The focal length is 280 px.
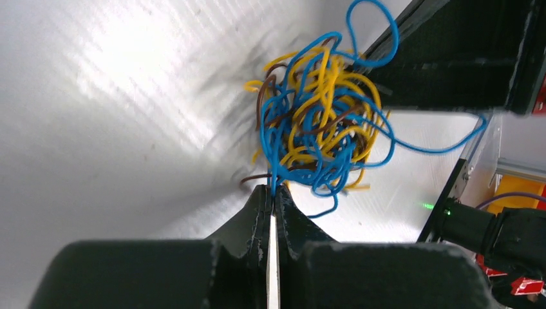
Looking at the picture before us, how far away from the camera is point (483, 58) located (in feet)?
0.43

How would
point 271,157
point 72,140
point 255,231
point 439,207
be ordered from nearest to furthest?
point 255,231, point 72,140, point 271,157, point 439,207

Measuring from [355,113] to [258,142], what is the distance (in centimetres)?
5.7

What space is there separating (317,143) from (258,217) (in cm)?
5.7

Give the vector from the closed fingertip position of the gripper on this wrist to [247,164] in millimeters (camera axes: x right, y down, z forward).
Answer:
(-15, -14, 11)

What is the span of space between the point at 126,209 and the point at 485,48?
18.3 centimetres

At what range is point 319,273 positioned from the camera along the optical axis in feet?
0.10

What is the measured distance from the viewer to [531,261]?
323mm

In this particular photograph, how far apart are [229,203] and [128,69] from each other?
0.09 meters

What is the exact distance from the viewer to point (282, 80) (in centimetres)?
15.8

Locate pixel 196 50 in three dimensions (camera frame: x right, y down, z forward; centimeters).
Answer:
(-3.7, -4.9, 12.5)

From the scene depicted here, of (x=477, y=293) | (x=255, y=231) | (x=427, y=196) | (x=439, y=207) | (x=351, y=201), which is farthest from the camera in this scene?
(x=439, y=207)

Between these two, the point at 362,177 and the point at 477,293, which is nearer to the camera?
the point at 477,293

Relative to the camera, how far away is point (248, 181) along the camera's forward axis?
0.538ft

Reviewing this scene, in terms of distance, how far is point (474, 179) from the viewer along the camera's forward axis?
1.746 feet

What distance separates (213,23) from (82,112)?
6.7 centimetres

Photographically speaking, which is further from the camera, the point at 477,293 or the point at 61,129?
the point at 61,129

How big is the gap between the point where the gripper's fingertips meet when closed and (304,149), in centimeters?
2.9

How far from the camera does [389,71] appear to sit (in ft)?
0.50

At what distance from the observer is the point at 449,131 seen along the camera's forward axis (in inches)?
14.60

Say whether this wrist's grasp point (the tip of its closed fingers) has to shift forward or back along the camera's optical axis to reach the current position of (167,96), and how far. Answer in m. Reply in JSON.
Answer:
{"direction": "back", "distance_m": 0.027}

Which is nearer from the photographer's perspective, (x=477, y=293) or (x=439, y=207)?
(x=477, y=293)

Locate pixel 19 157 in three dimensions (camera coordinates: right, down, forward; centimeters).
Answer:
(-8.9, 0.0, 9.4)

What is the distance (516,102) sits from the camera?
0.420 ft

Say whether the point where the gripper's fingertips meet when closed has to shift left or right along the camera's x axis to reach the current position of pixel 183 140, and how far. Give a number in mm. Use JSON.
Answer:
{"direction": "left", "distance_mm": 43}

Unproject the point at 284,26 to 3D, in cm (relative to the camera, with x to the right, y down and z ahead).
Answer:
(0.4, -7.3, 15.4)

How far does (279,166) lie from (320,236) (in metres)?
0.07
